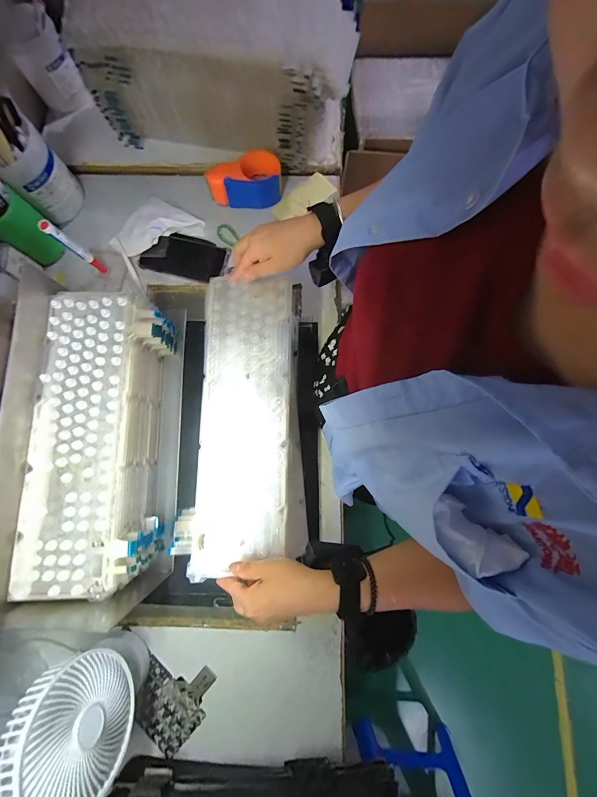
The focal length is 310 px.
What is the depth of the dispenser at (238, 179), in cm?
61.2
